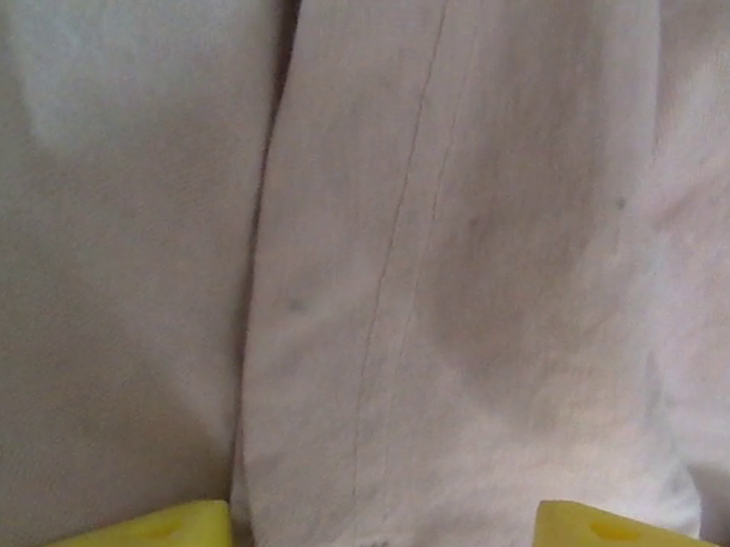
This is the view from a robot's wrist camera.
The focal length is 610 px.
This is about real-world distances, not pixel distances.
The distance from pixel column 210, row 130 to pixel column 164, row 253 is 0.8 inches.
The distance from the camera to pixel column 468, row 39 is 3.6 inches.
Pixel column 264, row 290 has a depth from the camera of 3.6 inches.
The real-world distance between pixel column 468, row 39 and pixel column 712, row 111 is approximately 2.3 inches.
Of pixel column 712, row 111 and pixel column 284, row 238, the one sitting further away is pixel column 712, row 111.
The straight-line distance between pixel column 284, row 238 and pixel column 331, row 219 is 0.3 inches.
